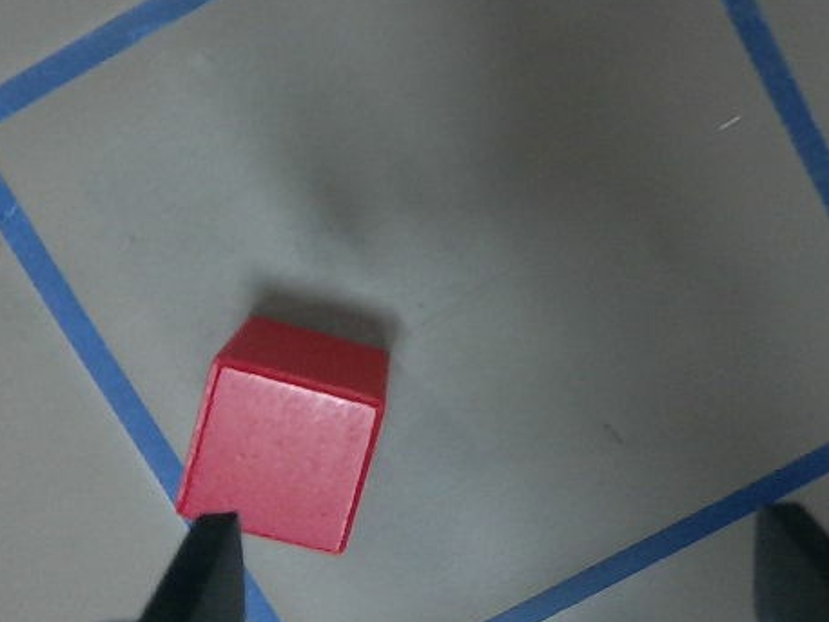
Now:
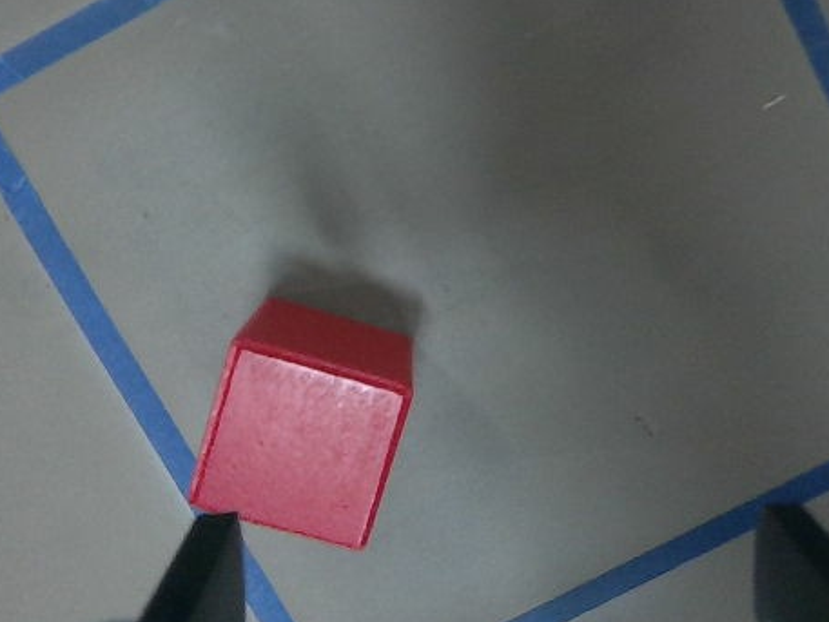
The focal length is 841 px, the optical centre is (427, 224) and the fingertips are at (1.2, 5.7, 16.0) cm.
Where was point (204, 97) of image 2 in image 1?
[186, 125]
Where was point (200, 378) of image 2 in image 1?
[187, 392]
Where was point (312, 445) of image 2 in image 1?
[291, 456]
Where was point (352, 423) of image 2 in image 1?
[329, 436]
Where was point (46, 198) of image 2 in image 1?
[37, 225]
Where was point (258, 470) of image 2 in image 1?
[240, 480]
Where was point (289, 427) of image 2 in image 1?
[269, 439]
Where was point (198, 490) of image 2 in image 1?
[185, 500]
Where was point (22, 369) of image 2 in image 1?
[18, 386]
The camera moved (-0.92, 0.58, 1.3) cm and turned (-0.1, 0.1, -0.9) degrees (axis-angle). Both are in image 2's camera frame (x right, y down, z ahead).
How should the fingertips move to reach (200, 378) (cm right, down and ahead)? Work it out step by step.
Same point in image 1: (187, 392)
Lens distortion: small
With the camera's turn undone = (187, 392) rotated by (0.1, -0.1, 0.9) degrees = (183, 387)
Parallax in x = 183 - 200 = -17 px
Pixels from centre = 183 - 427 = -244 px
Depth = (focal length * move right - pixels from centre * move ahead) / parallax = (841 * (-0.92) - (-244) * 1.3) / (-17) = (-773.72 - (-317.2)) / (-17) = -456.52 / (-17) = 26.9 cm
Right of the camera = (x - centre x) * depth / focal length = (200 - 427) * 26.9 / 841 = -7.3 cm
Down from the camera = (y - centre y) * depth / focal length = (378 - 224) * 26.9 / 841 = 4.9 cm
From the fingertips = (right, down, depth) - fingertips = (-7.3, 4.9, 26.9) - (1.2, 5.7, 16.0) = (-8.5, -0.8, 10.9) cm
Between the fingers? no
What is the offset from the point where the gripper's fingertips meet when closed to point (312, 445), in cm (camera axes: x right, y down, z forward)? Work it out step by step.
Same point in image 1: (291, 456)
Lens distortion: small
With the camera's turn undone = (291, 456) rotated by (0.1, -0.1, 0.9) degrees = (286, 452)
Parallax in x = 286 - 312 = -26 px
Pixels from centre = 286 - 427 = -141 px
Depth = (focal length * move right - pixels from centre * move ahead) / parallax = (841 * (-0.92) - (-141) * 1.3) / (-26) = (-773.72 - (-183.3)) / (-26) = -590.42 / (-26) = 22.7 cm
Right of the camera = (x - centre x) * depth / focal length = (312 - 427) * 22.7 / 841 = -3.1 cm
Down from the camera = (y - centre y) * depth / focal length = (445 - 224) * 22.7 / 841 = 6.0 cm
From the fingertips = (right, down, depth) - fingertips = (-3.1, 6.0, 22.7) - (1.2, 5.7, 16.0) = (-4.3, 0.3, 6.7) cm
Between the fingers? no
